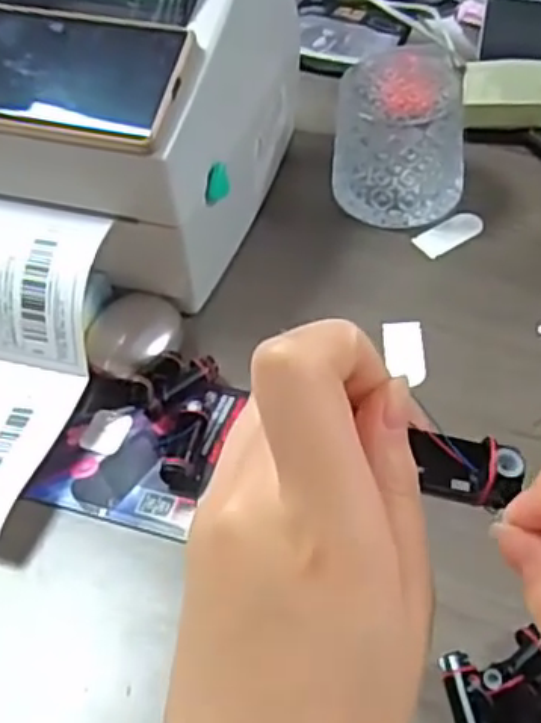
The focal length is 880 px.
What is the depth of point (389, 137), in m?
0.557
